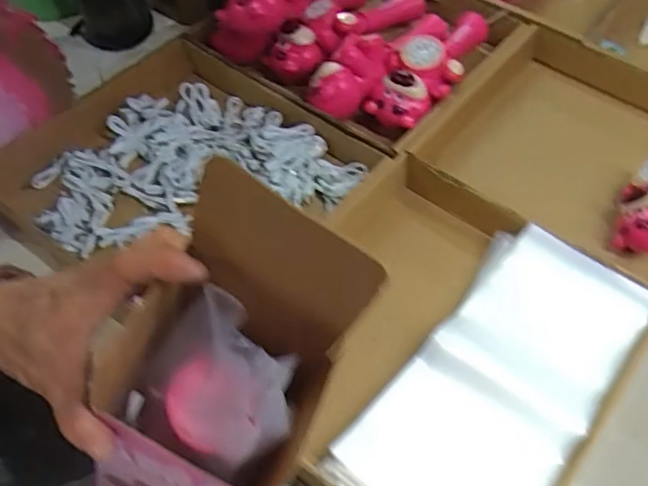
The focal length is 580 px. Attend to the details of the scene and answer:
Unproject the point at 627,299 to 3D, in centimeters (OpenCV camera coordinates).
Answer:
(33.6, 6.2, 60.3)

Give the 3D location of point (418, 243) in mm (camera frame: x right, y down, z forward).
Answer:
(120, 3, 711)

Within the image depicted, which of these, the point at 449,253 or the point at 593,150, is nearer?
the point at 449,253

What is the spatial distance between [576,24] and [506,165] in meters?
0.409

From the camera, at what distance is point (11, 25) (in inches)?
30.47

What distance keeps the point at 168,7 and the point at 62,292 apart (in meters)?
0.749

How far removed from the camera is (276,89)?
2.758 ft

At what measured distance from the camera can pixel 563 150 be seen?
797 millimetres

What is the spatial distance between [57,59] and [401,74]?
44.9cm

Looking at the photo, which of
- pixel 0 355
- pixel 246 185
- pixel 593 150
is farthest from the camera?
pixel 593 150

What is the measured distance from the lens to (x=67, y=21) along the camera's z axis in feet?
3.198

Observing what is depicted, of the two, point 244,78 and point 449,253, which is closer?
point 449,253

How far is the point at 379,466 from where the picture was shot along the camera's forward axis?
534 millimetres

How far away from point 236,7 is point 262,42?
10.4 centimetres

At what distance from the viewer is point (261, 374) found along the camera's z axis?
29.5 cm

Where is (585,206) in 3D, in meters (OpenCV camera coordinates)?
(0.347, -0.047, 0.740)

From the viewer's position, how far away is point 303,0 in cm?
77.8

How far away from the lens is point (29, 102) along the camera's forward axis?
788 millimetres

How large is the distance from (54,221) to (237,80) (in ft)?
1.038

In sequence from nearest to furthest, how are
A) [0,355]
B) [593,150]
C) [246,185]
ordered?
[246,185], [0,355], [593,150]

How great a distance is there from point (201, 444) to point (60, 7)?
0.866 metres

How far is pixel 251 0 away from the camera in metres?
0.754
